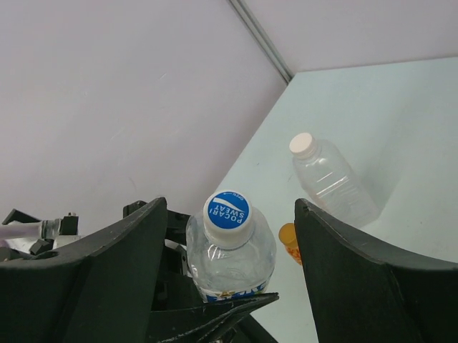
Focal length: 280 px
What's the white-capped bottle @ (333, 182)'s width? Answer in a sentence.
To fit around the white-capped bottle @ (333, 182), the fingers should spread 7.9 cm.
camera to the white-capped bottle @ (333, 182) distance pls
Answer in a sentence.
The distance from the camera to the white-capped bottle @ (333, 182) is 43.6 cm.
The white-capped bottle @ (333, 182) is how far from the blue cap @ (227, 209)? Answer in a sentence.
Measured in 3D, the distance from the blue cap @ (227, 209) to the white-capped bottle @ (333, 182) is 30.2 cm.
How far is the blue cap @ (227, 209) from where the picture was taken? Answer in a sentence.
From the lens, the blue cap @ (227, 209) is about 18.0 cm away.
